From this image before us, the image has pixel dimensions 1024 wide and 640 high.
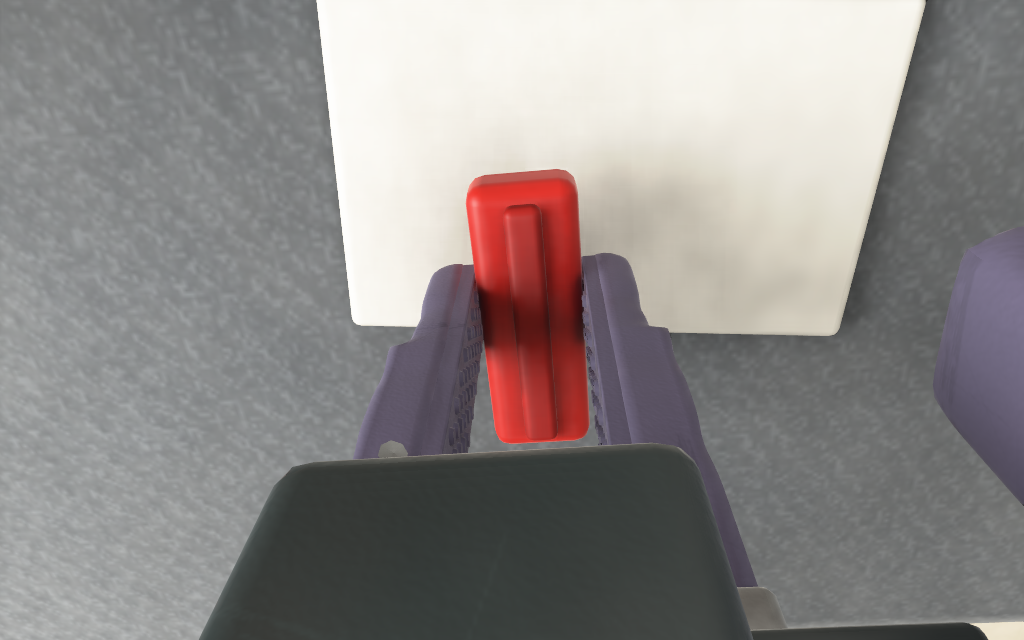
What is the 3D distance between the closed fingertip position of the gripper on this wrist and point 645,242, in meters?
0.038

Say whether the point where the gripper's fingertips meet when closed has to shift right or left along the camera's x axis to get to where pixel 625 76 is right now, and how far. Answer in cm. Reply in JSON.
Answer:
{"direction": "right", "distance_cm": 2.2}

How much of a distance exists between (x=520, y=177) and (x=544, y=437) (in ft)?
0.206

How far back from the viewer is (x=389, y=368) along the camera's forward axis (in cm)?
12.5

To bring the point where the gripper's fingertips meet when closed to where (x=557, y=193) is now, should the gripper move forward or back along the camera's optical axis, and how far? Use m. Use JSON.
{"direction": "back", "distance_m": 0.025}

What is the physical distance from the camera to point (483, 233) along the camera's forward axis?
0.148m

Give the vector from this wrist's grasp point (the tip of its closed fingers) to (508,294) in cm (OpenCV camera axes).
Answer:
(-0.6, 0.1, -1.4)

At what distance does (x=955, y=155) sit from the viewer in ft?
0.584

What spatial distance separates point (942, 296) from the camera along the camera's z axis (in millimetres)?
197

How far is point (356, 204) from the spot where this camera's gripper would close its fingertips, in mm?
53

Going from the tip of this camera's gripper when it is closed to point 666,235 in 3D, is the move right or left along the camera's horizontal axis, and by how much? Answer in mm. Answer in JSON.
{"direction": "right", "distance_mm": 36}

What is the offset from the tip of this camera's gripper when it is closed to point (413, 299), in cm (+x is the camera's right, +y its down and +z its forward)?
(-3.2, 0.1, 2.7)

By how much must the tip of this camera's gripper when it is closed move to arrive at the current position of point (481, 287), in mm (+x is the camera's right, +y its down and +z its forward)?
(-12, 0, -14)

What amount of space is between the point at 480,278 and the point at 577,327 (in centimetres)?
2.5

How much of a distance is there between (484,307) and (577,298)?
0.069 ft

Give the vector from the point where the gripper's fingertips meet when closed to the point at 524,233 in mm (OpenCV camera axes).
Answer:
(-2, -11, -24)

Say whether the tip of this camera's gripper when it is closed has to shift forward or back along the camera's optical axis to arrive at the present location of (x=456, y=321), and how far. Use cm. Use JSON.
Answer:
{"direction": "back", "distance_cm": 2.9}

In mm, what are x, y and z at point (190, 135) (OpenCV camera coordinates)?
(-84, -48, 181)

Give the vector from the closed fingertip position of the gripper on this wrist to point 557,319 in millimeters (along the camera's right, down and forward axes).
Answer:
(5, 7, -12)

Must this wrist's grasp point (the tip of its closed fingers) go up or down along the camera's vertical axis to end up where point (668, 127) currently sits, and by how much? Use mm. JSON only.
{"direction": "up", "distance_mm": 40}
